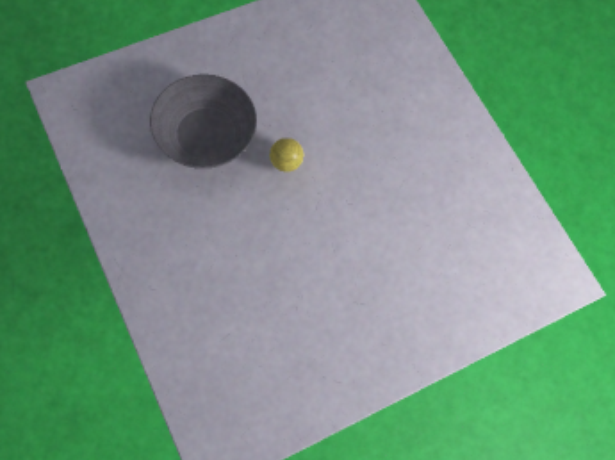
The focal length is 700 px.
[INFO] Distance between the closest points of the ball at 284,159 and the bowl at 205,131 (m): 0.034
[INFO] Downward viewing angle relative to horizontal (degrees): 69
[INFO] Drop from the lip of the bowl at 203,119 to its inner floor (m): 0.046
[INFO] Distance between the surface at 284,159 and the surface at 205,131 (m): 0.157
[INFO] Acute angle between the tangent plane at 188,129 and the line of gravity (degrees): 89
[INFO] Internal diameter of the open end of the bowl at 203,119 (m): 0.170
